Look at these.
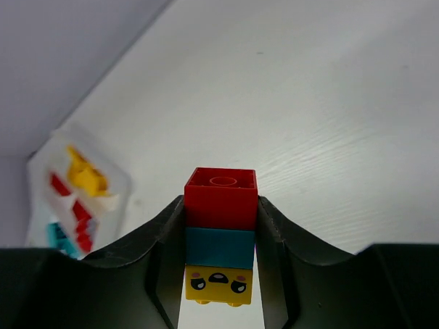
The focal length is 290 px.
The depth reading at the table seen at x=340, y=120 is 25.7 centimetres.
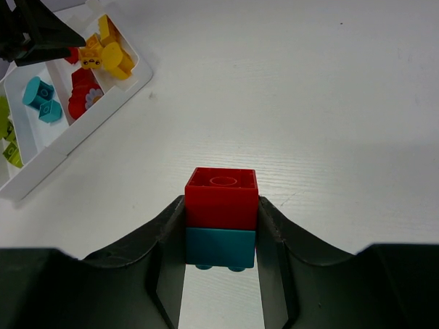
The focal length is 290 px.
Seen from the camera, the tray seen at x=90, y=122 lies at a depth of 46.4 centimetres.
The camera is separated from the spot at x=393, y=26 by 32.8 centimetres.
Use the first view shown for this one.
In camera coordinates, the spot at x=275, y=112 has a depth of 30.0 centimetres.
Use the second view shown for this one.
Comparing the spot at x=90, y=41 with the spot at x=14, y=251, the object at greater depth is the spot at x=90, y=41.
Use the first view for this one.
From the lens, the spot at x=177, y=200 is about 13.5 centimetres away.
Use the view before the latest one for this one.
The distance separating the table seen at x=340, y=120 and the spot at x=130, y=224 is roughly 35.4 centimetres.
